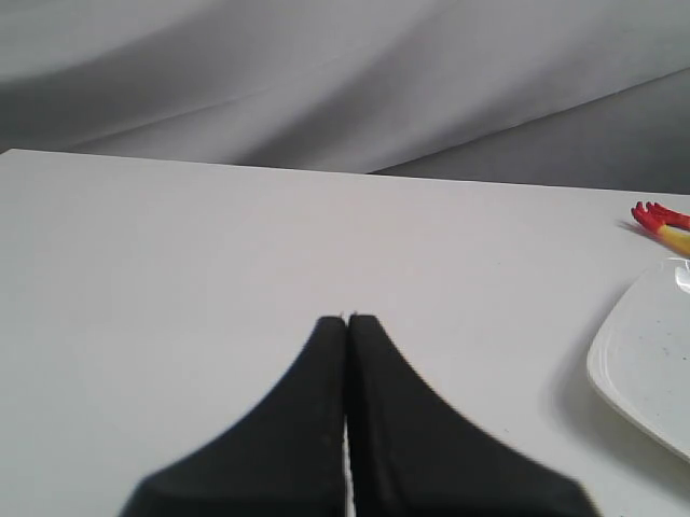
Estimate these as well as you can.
The plate at x=647, y=361, left of the hand or right of it?
[A] right
[B] left
[A] right
Tell me how far into the scene the plate at x=647, y=361 sits, measured from the camera.
[A] 261 millimeters
[B] 387 millimeters
[B] 387 millimeters
